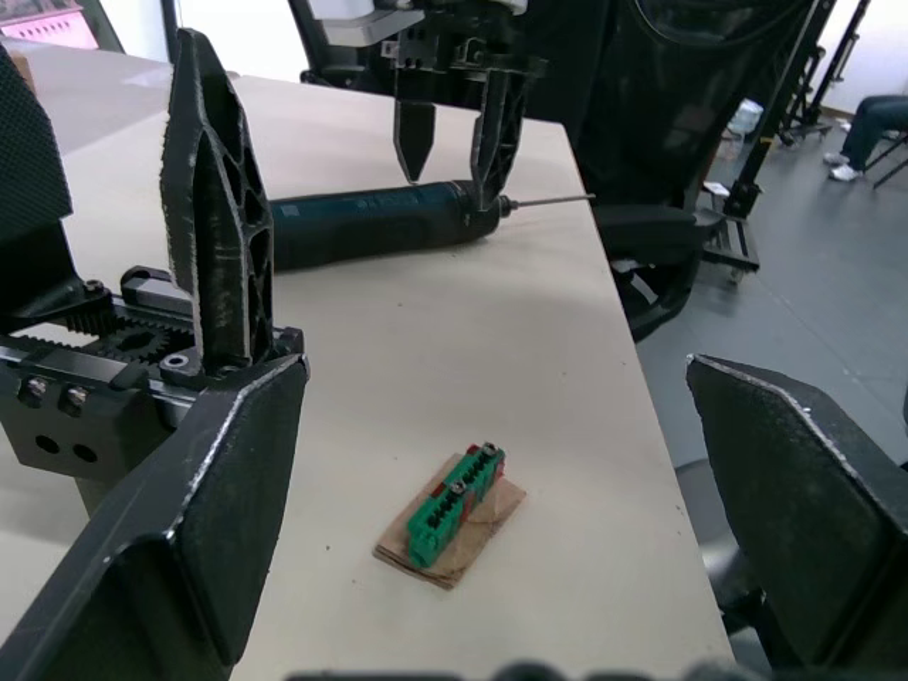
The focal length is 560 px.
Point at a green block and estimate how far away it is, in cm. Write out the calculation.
Pixel: (433, 525)
Endpoints: (410, 556), (494, 447)
Size in the image = sqrt((494 - 410)^2 + (556 - 447)^2) = 138 px
Real size: about 4.6 cm
Depth = focal length * real size / size in the image = 560 * 4.6 / 138 = 18.7 cm
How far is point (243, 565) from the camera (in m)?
0.071
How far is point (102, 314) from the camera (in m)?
0.158
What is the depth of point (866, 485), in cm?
6.1
